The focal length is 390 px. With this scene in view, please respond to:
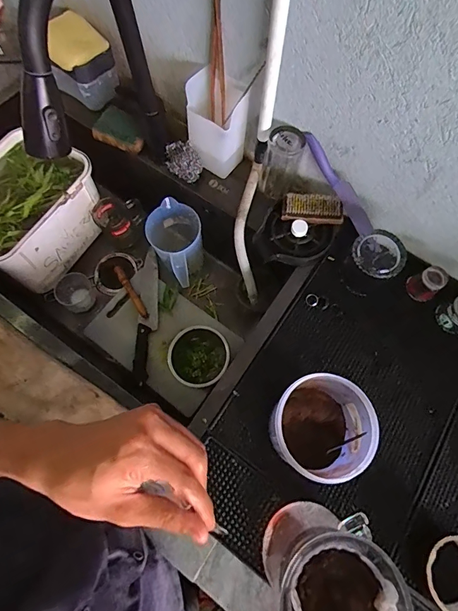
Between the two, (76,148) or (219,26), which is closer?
(219,26)

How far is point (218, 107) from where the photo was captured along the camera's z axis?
659mm

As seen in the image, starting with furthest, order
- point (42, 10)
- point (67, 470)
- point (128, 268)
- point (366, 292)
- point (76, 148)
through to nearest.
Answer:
point (128, 268)
point (76, 148)
point (366, 292)
point (42, 10)
point (67, 470)

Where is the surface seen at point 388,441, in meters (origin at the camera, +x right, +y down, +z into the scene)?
(0.241, 0.202, 0.605)

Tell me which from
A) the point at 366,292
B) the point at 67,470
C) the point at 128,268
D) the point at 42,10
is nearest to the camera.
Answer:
the point at 67,470

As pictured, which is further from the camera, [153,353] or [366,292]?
[153,353]

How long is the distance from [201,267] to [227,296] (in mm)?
96

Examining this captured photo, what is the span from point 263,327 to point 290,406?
13.5 cm

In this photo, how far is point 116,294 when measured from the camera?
34.23 inches

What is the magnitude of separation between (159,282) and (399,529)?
62.4cm

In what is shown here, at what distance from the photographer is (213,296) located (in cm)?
88.8

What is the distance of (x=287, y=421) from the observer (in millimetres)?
580

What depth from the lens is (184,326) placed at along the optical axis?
0.829m

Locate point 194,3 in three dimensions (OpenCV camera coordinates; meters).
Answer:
(-0.051, -0.442, 0.525)

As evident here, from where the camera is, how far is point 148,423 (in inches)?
12.01

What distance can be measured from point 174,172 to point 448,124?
0.454m

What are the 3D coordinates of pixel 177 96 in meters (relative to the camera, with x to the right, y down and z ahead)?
(-0.102, -0.415, 0.735)

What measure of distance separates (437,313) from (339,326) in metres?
0.168

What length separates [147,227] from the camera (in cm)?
79.2

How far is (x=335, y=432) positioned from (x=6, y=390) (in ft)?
1.596

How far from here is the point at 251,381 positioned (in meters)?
0.621

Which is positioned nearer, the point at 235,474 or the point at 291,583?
the point at 291,583

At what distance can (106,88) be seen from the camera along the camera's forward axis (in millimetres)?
742
